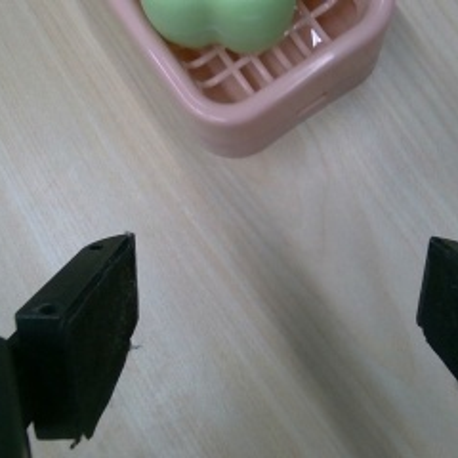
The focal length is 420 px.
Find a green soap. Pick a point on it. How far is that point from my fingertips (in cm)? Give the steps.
Where the fingertips would meet: at (270, 252), depth ≈ 11.2 cm
Green soap: at (245, 23), depth ≈ 13.1 cm
Forward = object depth - fingertip depth = 13.1 - 11.2 = 1.9 cm
Right of the fingertips ≈ -0.7 cm
Down from the fingertips ≈ -7.1 cm
Total distance = √(forward² + right² + down²) = √(1.9² + (-0.7)² + (-7.1)²) = 7.4 cm
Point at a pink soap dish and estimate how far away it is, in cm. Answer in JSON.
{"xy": [317, 62], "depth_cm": 13.8}
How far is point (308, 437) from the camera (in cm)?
15.7
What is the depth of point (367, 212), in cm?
16.3
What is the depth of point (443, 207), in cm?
16.1
